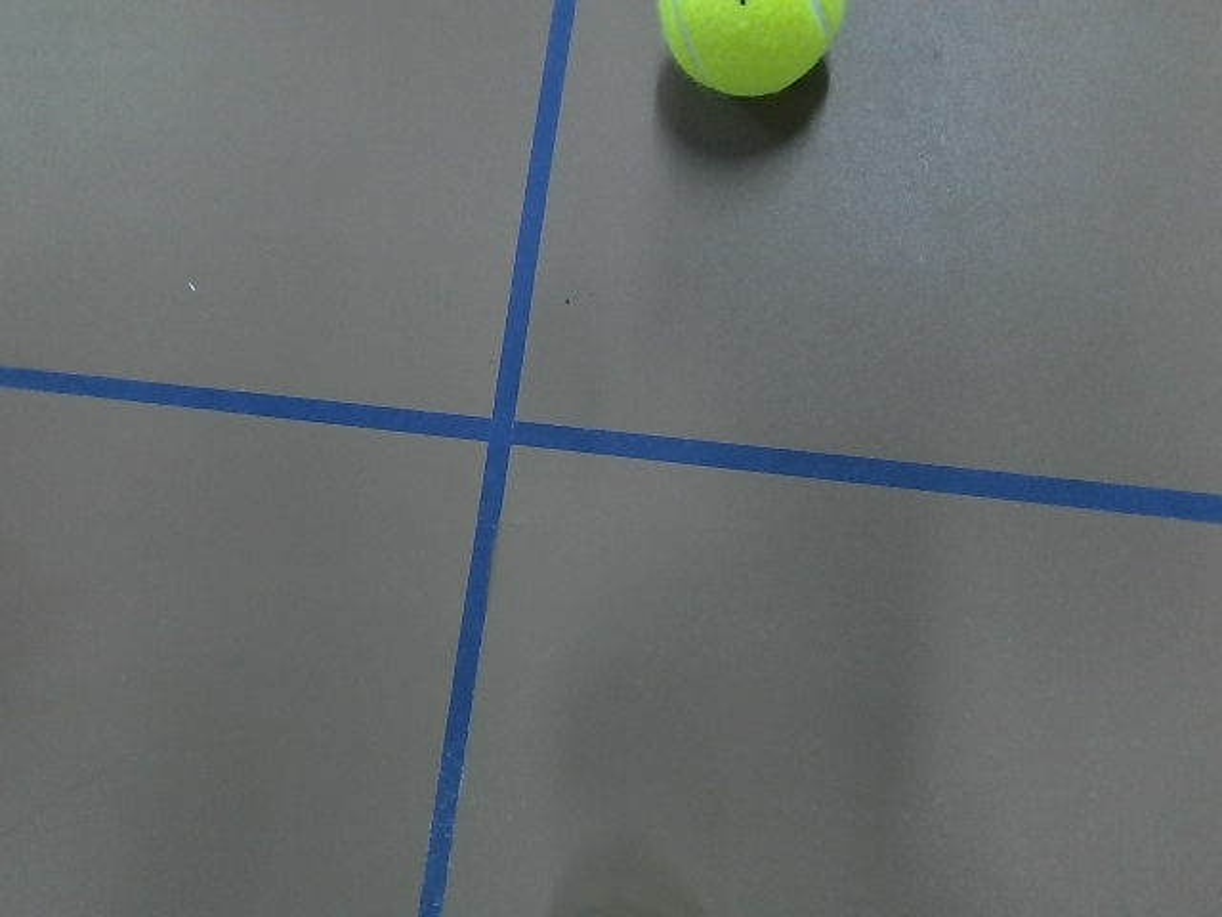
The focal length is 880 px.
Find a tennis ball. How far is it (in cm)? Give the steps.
Pixel: (736, 46)
Edges: (671, 48), (827, 48)
Size in the image = 827 - 671 = 156 px
Physical size ≈ 5.7 cm
Depth = focal length × physical size / size in the image = 880 × 5.7 / 156 = 32.2 cm
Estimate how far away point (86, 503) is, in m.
0.412
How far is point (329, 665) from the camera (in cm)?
37.8
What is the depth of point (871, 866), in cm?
32.5
